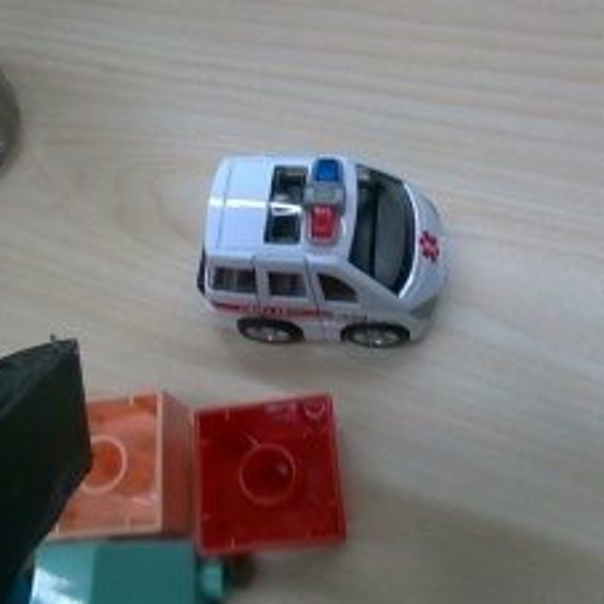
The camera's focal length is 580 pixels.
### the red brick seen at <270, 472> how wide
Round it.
3 centimeters

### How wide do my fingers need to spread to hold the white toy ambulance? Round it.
6 centimeters

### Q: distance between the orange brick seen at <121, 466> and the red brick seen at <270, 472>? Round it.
3 centimeters

